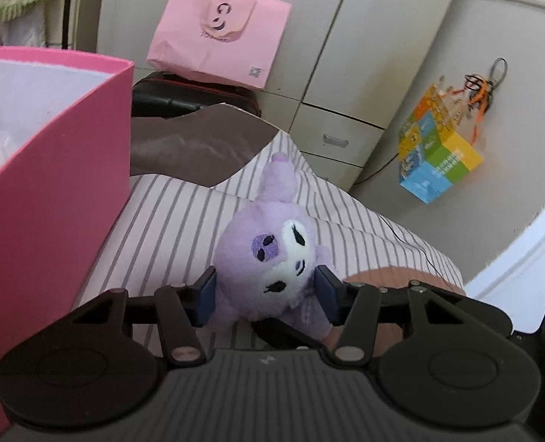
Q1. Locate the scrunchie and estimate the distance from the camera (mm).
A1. The camera can't see the scrunchie from here.

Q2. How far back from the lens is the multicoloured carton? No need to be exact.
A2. Somewhere near 513 mm.

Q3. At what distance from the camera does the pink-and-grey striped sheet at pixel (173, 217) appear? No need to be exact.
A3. 202 mm, roughly.

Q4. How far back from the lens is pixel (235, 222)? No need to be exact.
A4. Close to 149 mm.

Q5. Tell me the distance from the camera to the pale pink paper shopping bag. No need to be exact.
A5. 555 mm, roughly.

